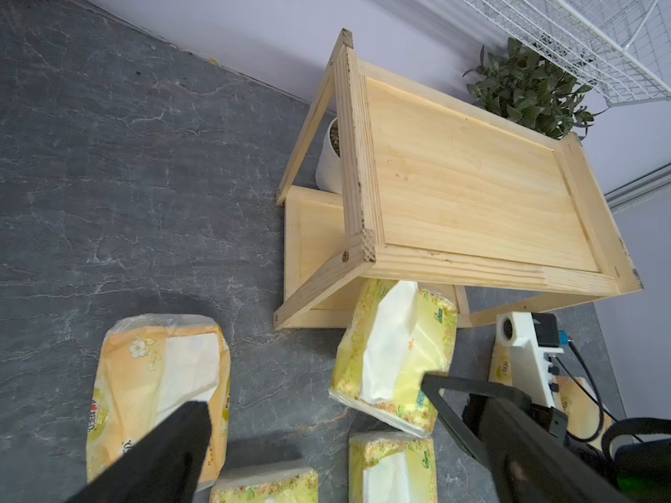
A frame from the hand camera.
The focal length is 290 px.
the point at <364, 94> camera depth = 237 millimetres.
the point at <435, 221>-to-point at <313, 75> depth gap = 274 millimetres.
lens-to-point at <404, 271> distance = 189 millimetres.
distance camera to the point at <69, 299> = 289 millimetres.
